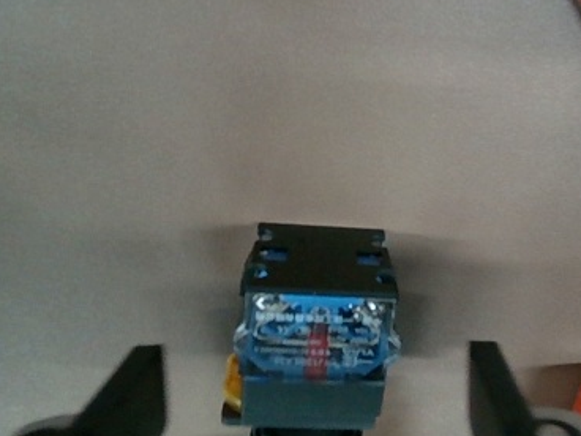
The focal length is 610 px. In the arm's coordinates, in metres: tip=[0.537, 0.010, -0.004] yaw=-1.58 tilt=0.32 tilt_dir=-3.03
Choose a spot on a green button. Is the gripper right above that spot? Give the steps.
Green button: pixel (318, 335)
Where the gripper would land: (318, 364)
Gap right in the image ≈ 0.002 m
Gap up in the image ≈ 0.029 m
Image right, in the arm's axes = (cos(yaw), sin(yaw)) = (cos(-1.58), sin(-1.58)) = (-0.009, -1.000)
Image up, in the arm's axes = (-sin(yaw), cos(yaw)) = (1.000, -0.009)
Move = gap right × image right + gap up × image up = 0.002 × (-0.009, -1.000) + 0.029 × (1.000, -0.009) = (0.029, -0.002) m
New position = tip + move = (0.537, 0.010) + (0.029, -0.002) = (0.566, 0.008) m
Length of the move = √(0.029² + (-0.002)²) = 0.029 m
Lined up (within 0.02 m)? 0.029 ≥ 0.02, so no
